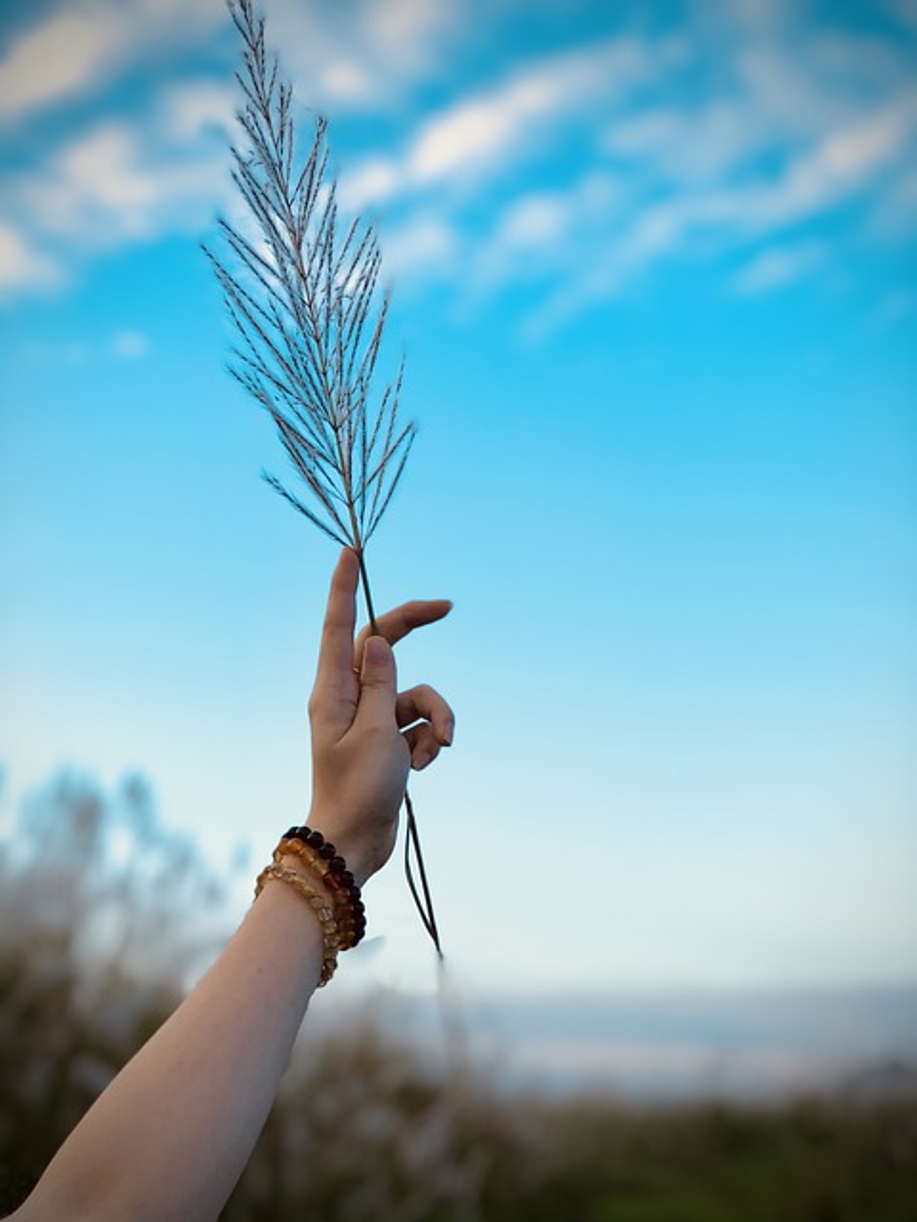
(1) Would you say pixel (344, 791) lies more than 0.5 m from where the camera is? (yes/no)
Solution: yes
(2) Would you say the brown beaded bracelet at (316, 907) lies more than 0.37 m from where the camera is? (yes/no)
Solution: yes
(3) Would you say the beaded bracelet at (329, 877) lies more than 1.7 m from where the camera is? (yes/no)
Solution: no
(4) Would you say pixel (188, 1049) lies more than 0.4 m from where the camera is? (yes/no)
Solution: yes
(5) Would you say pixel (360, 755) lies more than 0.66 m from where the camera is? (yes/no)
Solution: yes
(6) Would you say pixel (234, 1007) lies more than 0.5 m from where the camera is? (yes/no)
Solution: yes
